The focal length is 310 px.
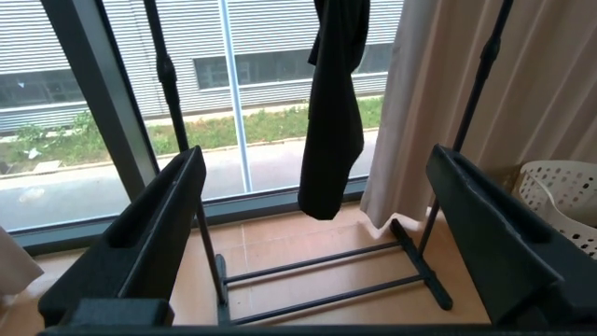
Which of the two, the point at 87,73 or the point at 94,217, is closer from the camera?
the point at 87,73

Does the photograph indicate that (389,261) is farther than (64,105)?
Yes

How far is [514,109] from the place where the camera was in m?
1.134

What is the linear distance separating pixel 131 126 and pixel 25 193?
49.4cm

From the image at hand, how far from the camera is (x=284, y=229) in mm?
1458

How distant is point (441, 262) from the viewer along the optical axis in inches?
49.82

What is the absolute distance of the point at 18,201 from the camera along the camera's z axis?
112.6 centimetres

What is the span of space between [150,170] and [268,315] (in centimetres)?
69.0

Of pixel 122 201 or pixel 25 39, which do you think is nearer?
pixel 25 39

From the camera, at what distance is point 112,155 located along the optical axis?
0.987 metres

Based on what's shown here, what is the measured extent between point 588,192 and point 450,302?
28.48 inches

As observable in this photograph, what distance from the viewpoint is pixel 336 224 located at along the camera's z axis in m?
1.470

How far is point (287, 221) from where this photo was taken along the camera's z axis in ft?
4.935

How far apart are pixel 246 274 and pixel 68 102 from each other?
877 mm

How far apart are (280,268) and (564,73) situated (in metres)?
1.227

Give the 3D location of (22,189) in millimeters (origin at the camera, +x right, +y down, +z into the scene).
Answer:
(-981, 84, 1110)

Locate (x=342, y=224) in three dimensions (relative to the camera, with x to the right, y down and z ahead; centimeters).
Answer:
(24.2, 27.6, 147.1)

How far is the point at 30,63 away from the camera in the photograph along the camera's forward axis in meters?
0.916

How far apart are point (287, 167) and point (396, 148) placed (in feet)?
1.773

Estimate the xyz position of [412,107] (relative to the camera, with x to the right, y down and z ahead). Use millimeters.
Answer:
(406, -201, 1024)

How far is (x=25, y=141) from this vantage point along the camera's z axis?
3.356 feet
